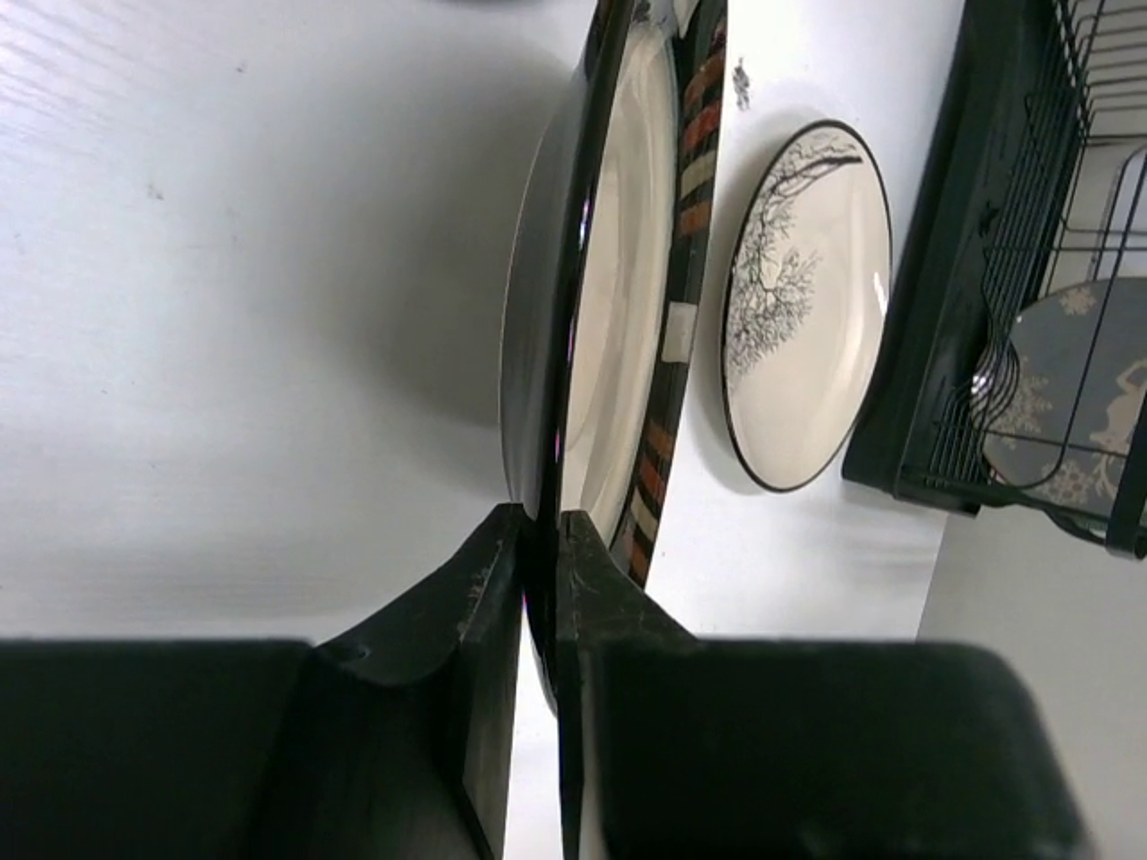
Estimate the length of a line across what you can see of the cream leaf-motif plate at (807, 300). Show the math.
Physical span ≈ 21.0 cm
Edge pixels: (774, 489), (836, 122)
Span in pixels = √((836 − 774)² + (489 − 122)²) = 372 px
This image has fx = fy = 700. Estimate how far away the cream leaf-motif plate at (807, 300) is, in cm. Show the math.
Depth = focal length × physical span / span in pixels = 700 × 21.0 / 372 = 39.5 cm
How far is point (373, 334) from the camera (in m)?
0.227
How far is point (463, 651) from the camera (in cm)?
7.8
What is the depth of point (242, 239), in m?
0.192
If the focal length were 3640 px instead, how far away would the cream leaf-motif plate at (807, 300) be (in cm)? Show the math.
Depth = focal length × physical span / span in pixels = 3640 × 21.0 / 372 = 205.5 cm
